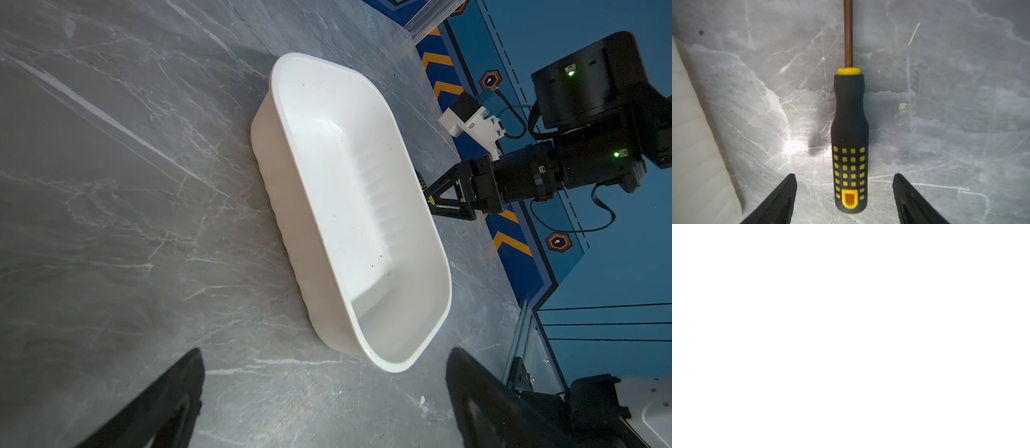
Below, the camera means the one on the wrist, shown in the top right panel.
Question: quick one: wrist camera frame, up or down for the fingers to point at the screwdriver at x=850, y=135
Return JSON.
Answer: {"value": "up"}

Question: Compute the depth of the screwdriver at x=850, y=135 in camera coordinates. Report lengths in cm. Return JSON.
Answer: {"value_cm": 7.3}

